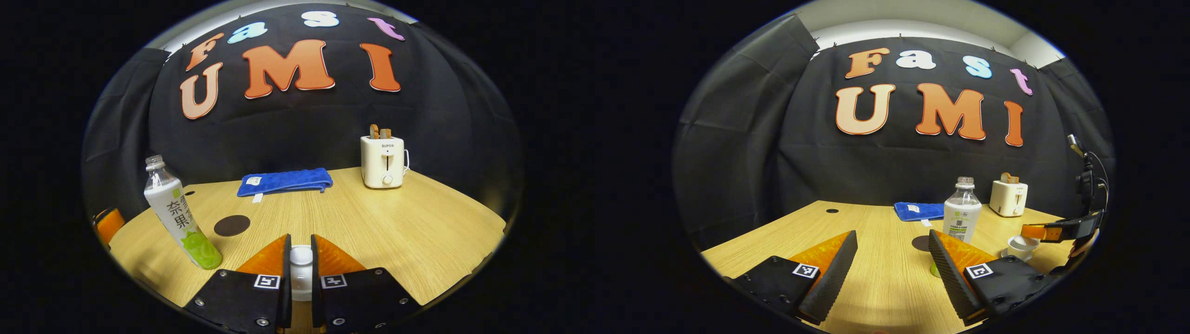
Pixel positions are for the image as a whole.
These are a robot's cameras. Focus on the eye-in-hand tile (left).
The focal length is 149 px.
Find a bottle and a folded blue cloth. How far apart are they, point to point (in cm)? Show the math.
Bottle: pixel (178, 215), depth: about 11.7 cm
Folded blue cloth: pixel (284, 180), depth: about 55.0 cm
Difference in the image plane: about 8.1 cm
Depth difference = 55.0 - 11.7 = 43.3 cm
Total distance = sqrt(difference in the image plane^2 + depth difference^2) = sqrt(8.1^2 + 43.3^2) = 44.1 cm
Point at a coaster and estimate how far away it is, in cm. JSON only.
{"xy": [231, 225], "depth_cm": 31.6}
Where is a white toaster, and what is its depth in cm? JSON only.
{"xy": [383, 161], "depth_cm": 38.7}
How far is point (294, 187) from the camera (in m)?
0.51
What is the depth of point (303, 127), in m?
0.60
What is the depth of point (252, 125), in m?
0.59
